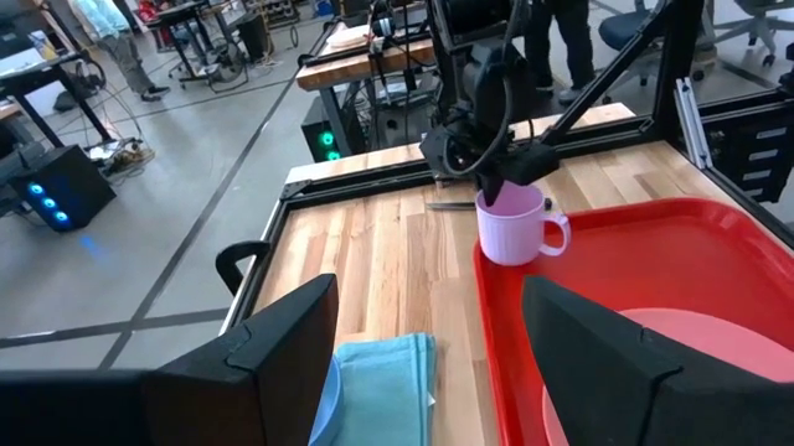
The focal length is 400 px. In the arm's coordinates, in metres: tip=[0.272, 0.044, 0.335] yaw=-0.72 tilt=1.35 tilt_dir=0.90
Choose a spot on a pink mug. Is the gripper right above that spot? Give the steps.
Pink mug: pixel (511, 228)
Where the gripper would land: below the image
Offset right in the image ≈ 0.075 m
Offset up in the image ≈ 0.348 m
Image right, in the arm's axes = (cos(yaw), sin(yaw)) = (cos(-0.72), sin(-0.72)) = (0.752, -0.659)
Image up, in the arm's axes = (-sin(yaw), cos(yaw)) = (0.659, 0.752)
Move = offset right * image right + offset up * image up = 0.075 * (0.752, -0.659) + 0.348 * (0.659, 0.752) = (0.286, 0.212) m
Target = tip + move = (0.272, 0.044) + (0.286, 0.212) = (0.558, 0.256) m
Length of the move = sqrt(0.286^2 + 0.212^2) = 0.356 m
Lined up (within 0.02 m)? 0.356 >= 0.02, so no
